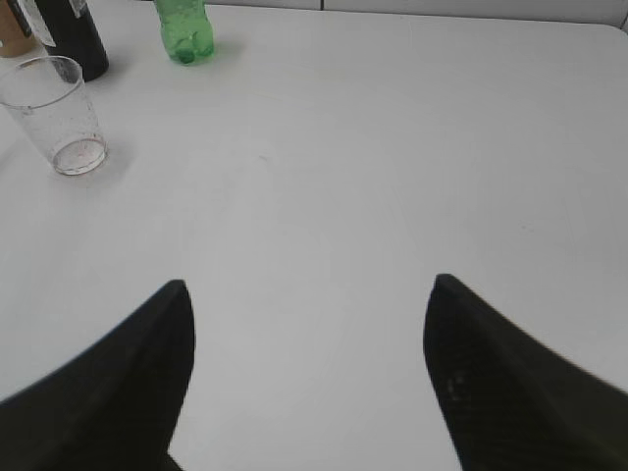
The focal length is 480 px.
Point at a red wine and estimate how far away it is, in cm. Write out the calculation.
Pixel: (62, 24)
Endpoints: (44, 45), (93, 25)
Apparent span = √((93 - 44)² + (45 - 25)²) = 53 px
Real span ≈ 5.6 cm
Distance = focal length · real span / apparent span = 480 · 5.6 / 53 = 50.7 cm
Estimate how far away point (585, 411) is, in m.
0.067
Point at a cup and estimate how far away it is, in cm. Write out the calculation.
Pixel: (60, 122)
Endpoints: (32, 60), (69, 174)
Apparent span = √((69 - 32)² + (174 - 60)²) = 120 px
Real span ≈ 10.8 cm
Distance = focal length · real span / apparent span = 480 · 10.8 / 120 = 43.2 cm
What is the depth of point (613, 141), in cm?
47.5
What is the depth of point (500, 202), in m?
0.431
